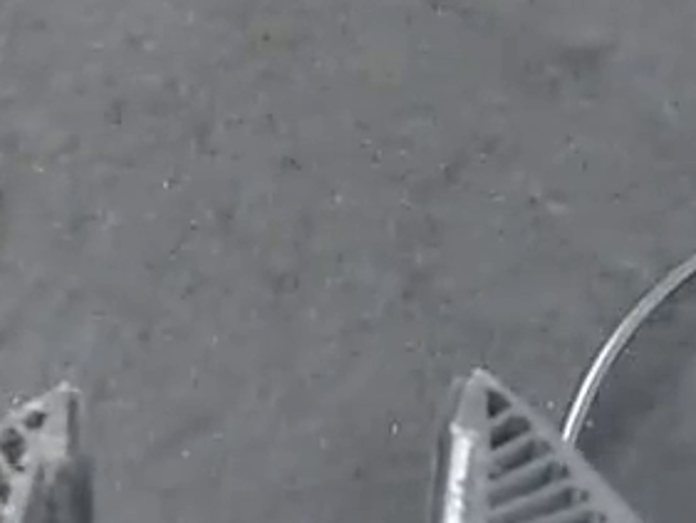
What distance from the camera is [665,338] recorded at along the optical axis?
19.6cm

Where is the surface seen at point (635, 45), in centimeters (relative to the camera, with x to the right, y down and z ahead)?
(5.3, -4.0, 22.1)

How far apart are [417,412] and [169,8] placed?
94 mm

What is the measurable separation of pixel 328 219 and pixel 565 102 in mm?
50

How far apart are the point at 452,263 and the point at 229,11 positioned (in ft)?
0.222

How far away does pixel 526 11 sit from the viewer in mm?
224

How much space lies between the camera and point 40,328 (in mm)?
190

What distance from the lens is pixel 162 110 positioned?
8.28 inches

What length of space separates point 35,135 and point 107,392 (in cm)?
5.4

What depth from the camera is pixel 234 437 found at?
0.603ft

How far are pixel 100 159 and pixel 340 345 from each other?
57 mm

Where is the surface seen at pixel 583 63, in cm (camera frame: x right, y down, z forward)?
(4.3, -3.7, 21.9)

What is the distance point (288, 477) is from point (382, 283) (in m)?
0.038

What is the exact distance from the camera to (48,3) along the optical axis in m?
0.219

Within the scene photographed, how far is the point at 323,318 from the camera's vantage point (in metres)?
0.194

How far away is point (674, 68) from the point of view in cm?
21.9

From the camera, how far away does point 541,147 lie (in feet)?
0.692

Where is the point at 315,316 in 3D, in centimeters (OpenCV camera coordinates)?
(-0.5, 0.9, 19.4)
